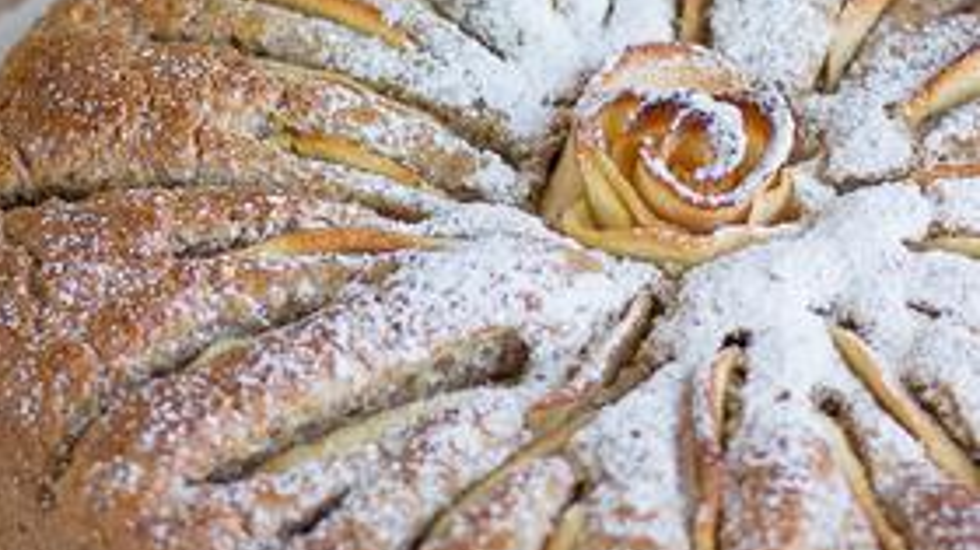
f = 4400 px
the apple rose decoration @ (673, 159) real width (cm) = 2.9
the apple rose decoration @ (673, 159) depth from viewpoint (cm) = 52.1
